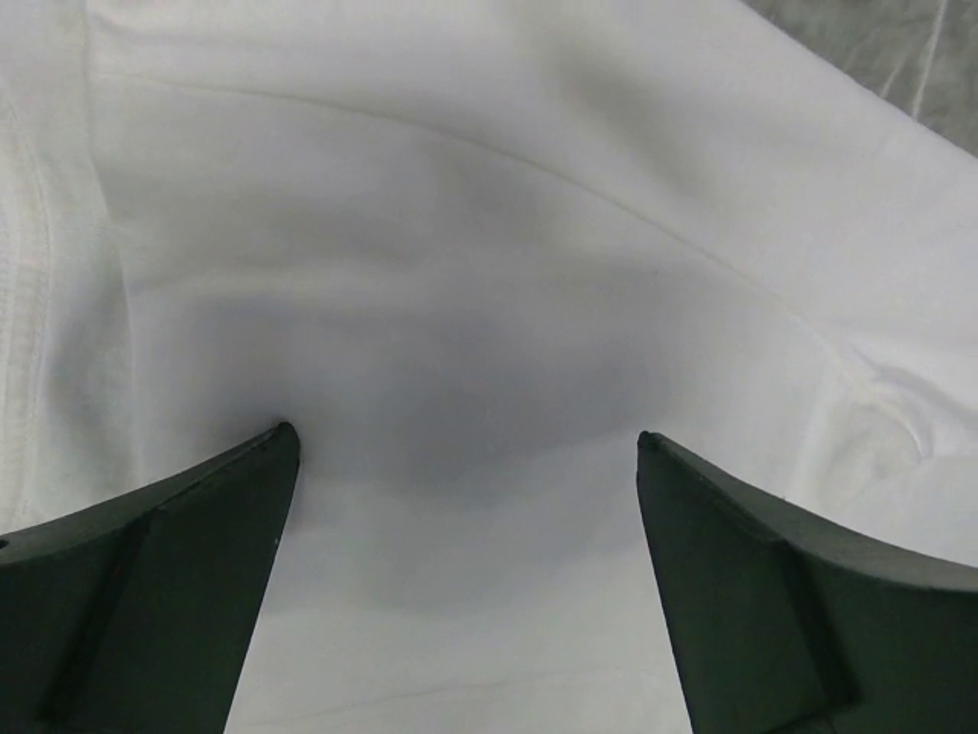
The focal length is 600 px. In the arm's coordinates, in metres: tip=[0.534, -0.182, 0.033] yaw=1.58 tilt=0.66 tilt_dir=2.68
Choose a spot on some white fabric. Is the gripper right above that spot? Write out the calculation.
White fabric: pixel (480, 240)
Where the gripper would land: (450, 424)
Error right in the image ≈ 0.008 m
Error up in the image ≈ 0.048 m
Image right, in the arm's axes = (cos(yaw), sin(yaw)) = (cos(1.58), sin(1.58)) = (-0.009, 1.000)
Image up, in the arm's axes = (-sin(yaw), cos(yaw)) = (-1.000, -0.009)
Move = error right · image right + error up · image up = 0.008 · (-0.009, 1.000) + 0.048 · (-1.000, -0.009) = (-0.048, 0.008) m
Goal = tip + move = (0.534, -0.182) + (-0.048, 0.008) = (0.486, -0.174) m
Length of the move = √((-0.048)² + 0.008²) = 0.049 m
Lined up (within 0.02 m)? 0.049 ≥ 0.02, so no
